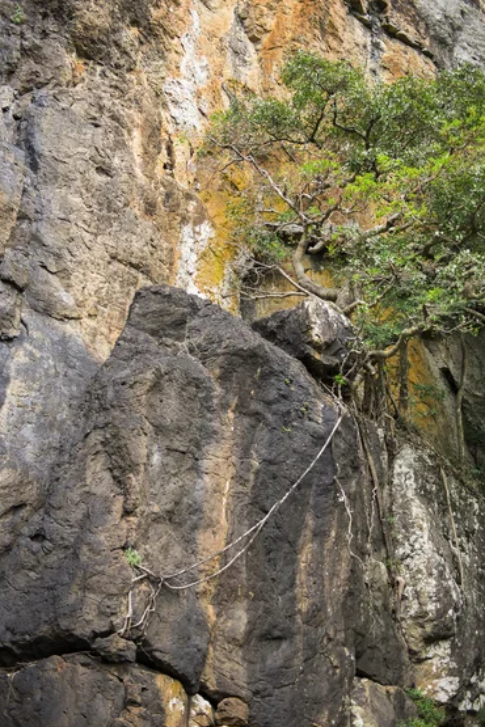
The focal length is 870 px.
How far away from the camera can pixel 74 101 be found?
10.3 meters

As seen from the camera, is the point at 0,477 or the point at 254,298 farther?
the point at 254,298

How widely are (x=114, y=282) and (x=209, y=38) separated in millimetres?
5908

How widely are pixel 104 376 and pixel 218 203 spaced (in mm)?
5494

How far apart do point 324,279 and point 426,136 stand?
2.64 m

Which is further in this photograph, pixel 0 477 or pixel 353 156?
pixel 353 156

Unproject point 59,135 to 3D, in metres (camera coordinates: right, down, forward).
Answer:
(-2.08, -2.59, 9.85)

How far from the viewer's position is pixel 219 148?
12.7 m

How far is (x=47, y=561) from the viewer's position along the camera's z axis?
7.07 meters

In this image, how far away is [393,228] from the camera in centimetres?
1184

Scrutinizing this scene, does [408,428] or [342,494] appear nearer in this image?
[342,494]

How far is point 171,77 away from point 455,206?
4.47m

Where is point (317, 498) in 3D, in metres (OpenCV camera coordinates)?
(0.72, 1.28, 8.22)

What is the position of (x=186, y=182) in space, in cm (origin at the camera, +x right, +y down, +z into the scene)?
(-78, -254, 1216)

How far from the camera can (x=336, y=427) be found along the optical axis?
28.3ft

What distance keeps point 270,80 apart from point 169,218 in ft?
15.7

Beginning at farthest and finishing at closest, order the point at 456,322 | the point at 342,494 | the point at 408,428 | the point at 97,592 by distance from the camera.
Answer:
1. the point at 456,322
2. the point at 408,428
3. the point at 342,494
4. the point at 97,592

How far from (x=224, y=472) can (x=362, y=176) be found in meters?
5.81

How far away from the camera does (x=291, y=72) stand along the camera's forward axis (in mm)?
13357

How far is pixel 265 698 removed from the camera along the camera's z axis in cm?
725

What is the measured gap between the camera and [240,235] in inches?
492

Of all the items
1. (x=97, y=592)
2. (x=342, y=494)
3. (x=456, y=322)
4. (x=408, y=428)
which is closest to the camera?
(x=97, y=592)

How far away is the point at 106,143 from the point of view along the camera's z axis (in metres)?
10.3
